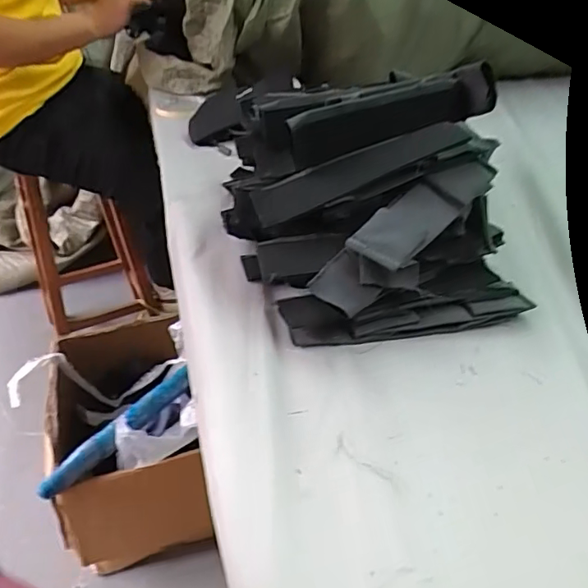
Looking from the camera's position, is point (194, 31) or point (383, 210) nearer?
point (383, 210)

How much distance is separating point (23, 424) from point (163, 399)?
0.577m

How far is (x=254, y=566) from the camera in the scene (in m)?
0.297

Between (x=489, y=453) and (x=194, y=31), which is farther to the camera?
(x=194, y=31)

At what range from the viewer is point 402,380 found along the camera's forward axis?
0.407m

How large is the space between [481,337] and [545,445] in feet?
0.370

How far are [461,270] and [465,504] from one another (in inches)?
8.70

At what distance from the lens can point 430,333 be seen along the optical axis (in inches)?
17.76

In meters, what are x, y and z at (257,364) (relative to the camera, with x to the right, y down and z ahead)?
(-0.027, 0.053, 0.413)

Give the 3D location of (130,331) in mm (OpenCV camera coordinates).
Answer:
(-361, 82, 1208)

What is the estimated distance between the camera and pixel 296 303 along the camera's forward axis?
0.463 m

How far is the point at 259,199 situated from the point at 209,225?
0.135 meters

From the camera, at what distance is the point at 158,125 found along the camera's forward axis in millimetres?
883

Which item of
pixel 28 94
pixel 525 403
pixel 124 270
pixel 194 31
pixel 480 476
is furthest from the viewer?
pixel 124 270

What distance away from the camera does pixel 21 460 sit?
1.341 meters

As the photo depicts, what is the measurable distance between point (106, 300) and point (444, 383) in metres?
1.536

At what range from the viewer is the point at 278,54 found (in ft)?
2.835

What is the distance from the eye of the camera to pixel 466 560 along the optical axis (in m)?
0.299

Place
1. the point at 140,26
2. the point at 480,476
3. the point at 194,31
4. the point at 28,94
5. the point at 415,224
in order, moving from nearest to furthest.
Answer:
the point at 480,476, the point at 415,224, the point at 194,31, the point at 28,94, the point at 140,26

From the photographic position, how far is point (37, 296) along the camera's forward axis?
1.682m

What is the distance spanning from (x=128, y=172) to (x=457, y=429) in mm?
928

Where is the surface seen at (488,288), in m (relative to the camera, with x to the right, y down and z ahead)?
(0.166, -0.005, 0.469)

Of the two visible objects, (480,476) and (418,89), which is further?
(418,89)
